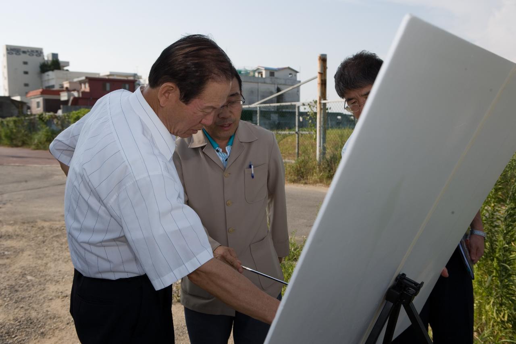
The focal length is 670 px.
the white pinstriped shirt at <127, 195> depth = 200 centimeters
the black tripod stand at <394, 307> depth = 191 centimeters
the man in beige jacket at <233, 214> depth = 291 centimeters
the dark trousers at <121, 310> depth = 226 centimeters
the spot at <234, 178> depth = 294 centimeters
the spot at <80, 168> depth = 211 centimeters
